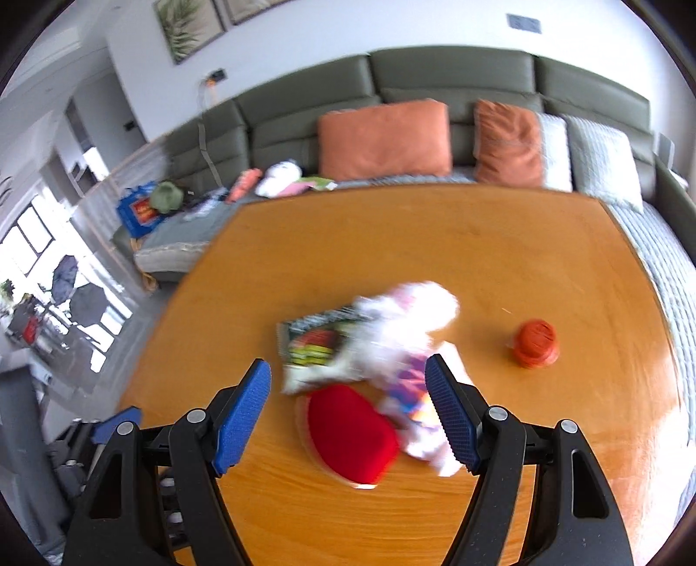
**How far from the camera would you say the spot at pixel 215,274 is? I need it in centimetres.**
About 39.9 cm.

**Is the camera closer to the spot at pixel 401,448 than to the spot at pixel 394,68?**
yes

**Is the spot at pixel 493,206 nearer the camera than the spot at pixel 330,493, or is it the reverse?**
Closer: the spot at pixel 330,493

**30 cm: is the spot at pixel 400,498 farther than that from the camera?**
no

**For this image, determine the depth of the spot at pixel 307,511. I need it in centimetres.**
It's roughly 16.4 cm from the lens.

